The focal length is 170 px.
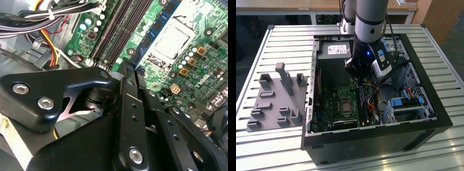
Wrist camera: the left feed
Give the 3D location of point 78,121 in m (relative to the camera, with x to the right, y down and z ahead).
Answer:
(-0.064, 0.064, 0.311)

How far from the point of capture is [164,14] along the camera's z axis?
15.5 cm

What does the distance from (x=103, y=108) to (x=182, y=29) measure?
165 millimetres

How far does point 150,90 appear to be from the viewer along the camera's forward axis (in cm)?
12.9

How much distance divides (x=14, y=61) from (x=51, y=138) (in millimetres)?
139

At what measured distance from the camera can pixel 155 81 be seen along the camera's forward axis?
0.266 m

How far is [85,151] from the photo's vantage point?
0.064m

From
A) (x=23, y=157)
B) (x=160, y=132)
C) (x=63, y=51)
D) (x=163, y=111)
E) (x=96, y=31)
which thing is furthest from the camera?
(x=63, y=51)

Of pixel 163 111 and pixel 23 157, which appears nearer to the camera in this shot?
pixel 23 157

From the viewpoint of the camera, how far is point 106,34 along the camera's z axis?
0.714 ft

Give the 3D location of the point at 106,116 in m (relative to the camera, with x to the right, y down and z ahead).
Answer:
(-0.004, 0.016, 0.087)

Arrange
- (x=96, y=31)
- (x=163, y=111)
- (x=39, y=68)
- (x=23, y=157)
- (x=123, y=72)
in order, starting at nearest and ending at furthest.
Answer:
(x=23, y=157), (x=163, y=111), (x=123, y=72), (x=39, y=68), (x=96, y=31)

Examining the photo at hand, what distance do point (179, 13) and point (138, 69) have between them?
0.111m

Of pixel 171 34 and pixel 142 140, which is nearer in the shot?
pixel 142 140

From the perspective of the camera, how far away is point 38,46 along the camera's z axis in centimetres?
20.8

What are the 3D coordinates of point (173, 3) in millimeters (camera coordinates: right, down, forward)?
(53, -73, 150)

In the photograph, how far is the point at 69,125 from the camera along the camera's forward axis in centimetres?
29.2

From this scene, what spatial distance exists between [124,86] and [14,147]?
2.73 inches

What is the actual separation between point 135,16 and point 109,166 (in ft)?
0.625

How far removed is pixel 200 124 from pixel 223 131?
0.191 feet

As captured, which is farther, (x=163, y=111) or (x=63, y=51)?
(x=63, y=51)

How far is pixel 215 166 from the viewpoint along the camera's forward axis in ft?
0.270

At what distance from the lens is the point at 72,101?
97mm
